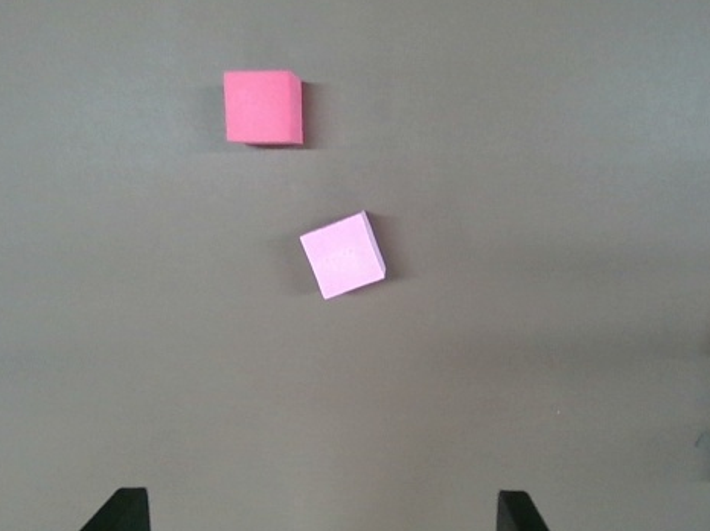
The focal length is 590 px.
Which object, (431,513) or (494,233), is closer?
(494,233)

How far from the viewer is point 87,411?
0.65 meters

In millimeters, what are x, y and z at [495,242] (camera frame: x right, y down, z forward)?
(140, -22, 590)

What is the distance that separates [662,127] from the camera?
0.56 m

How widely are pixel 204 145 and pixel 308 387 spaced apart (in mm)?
271

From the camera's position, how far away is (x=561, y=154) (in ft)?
1.88

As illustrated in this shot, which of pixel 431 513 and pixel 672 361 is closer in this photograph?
pixel 672 361

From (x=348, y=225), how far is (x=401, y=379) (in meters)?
0.18

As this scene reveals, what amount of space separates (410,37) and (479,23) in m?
0.07

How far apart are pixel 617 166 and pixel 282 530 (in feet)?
1.73

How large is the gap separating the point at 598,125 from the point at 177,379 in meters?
0.50

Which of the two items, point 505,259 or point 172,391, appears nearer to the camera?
point 505,259

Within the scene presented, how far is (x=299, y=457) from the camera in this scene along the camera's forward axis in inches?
25.19

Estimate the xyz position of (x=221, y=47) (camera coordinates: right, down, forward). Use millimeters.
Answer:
(-128, -209, 582)

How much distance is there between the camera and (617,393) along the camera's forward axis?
604 mm

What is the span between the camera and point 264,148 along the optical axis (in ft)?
1.95

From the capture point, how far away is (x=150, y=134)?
1.967 feet

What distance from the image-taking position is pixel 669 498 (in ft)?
2.03

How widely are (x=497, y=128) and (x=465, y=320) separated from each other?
19.1 centimetres

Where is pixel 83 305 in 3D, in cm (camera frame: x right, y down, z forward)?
(-29.1, 4.3, 63.1)

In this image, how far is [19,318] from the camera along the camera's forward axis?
0.64m
